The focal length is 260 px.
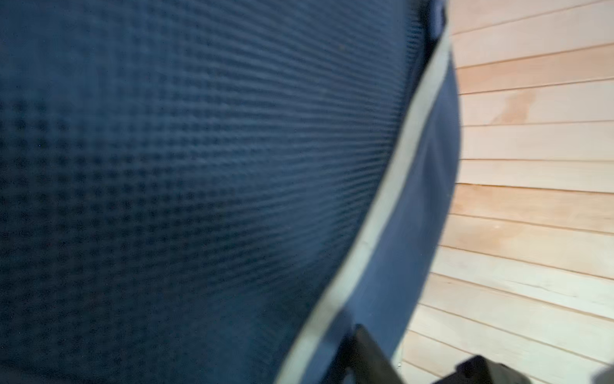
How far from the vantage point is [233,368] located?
0.067 meters

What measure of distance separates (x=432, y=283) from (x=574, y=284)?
9.40 inches

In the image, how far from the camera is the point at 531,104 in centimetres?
55.7

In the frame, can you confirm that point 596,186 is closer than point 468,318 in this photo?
Yes

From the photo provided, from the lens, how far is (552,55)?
53.8 centimetres

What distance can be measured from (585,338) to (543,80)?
18.19 inches

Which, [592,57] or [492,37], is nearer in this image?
[592,57]

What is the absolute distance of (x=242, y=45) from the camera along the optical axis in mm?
49

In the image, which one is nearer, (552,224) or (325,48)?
(325,48)

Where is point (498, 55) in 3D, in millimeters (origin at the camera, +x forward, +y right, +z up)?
(583, 402, 271)

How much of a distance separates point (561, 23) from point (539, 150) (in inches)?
8.79

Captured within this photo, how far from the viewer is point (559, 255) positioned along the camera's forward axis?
541 mm

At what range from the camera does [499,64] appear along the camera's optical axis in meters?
0.582

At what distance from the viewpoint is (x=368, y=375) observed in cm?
7.1

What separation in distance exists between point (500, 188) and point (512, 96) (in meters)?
0.179

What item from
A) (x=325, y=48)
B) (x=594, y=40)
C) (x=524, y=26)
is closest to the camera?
(x=325, y=48)

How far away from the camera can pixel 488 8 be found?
588 mm

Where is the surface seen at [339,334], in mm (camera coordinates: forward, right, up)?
(87, 11, -44)

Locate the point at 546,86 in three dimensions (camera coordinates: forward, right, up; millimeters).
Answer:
(545, 464, 192)

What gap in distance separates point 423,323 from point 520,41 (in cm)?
61.6

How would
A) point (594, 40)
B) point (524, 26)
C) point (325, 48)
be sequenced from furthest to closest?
point (524, 26)
point (594, 40)
point (325, 48)

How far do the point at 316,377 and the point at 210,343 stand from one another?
1.55 inches

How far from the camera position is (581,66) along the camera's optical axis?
0.519 metres
